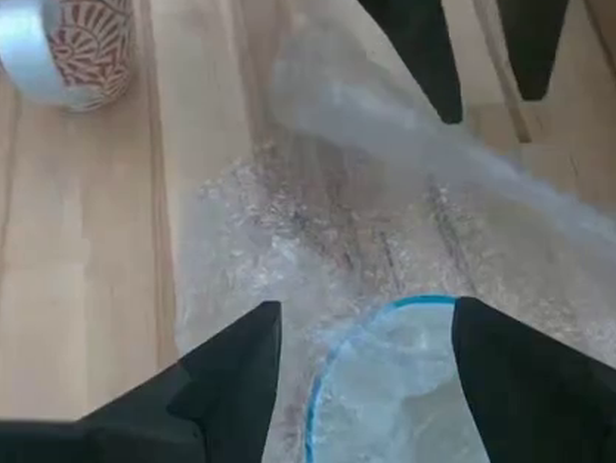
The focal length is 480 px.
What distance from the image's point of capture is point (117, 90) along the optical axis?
268mm

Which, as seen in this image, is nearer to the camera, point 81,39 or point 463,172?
point 81,39

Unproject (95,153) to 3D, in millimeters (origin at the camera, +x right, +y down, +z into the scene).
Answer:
(-115, -42, 262)

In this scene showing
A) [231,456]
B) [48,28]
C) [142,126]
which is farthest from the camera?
[142,126]

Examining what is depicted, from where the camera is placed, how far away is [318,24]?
31.1cm

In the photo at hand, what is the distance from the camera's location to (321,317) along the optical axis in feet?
0.808

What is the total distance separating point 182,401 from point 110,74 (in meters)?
0.231

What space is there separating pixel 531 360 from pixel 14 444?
68 mm

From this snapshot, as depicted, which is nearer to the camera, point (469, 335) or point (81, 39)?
point (469, 335)

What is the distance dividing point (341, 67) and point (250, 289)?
0.152m

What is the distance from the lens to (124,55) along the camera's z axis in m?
0.253

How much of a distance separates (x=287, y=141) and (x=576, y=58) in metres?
0.218

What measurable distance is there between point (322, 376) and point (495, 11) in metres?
0.278

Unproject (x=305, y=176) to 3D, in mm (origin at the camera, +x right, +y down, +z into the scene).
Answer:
(-1, -31, 272)

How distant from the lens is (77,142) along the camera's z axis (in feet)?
0.864

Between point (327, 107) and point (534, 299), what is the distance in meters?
0.163

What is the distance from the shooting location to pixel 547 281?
0.269 metres

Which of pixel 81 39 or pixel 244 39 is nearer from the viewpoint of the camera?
pixel 81 39

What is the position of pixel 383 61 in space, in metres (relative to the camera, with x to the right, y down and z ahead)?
(0.049, -0.109, 0.307)

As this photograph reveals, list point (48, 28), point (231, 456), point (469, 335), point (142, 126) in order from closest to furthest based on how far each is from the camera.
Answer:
1. point (231, 456)
2. point (469, 335)
3. point (48, 28)
4. point (142, 126)

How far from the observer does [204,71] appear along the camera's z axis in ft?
0.942

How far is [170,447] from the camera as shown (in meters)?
0.048

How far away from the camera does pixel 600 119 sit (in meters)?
0.314
